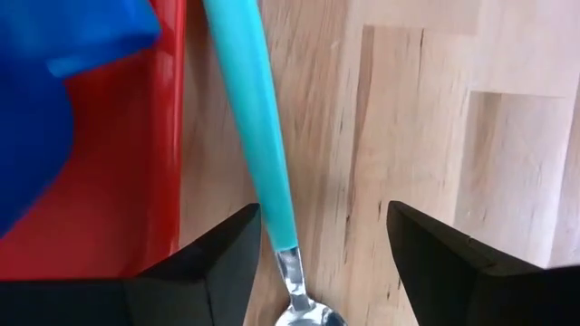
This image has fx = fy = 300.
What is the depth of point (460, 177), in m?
0.124
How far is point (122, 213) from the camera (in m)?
0.119
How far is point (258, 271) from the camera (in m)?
0.126
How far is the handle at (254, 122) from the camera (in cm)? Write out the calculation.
Physical size: about 1.5 cm
Opposite edges: (237, 126), (277, 117)
Apparent size = sqrt((277 - 237)^2 + (126 - 117)^2) = 41 px
Depth = focal length * physical size / apparent size = 300 * 1.5 / 41 = 11.0 cm
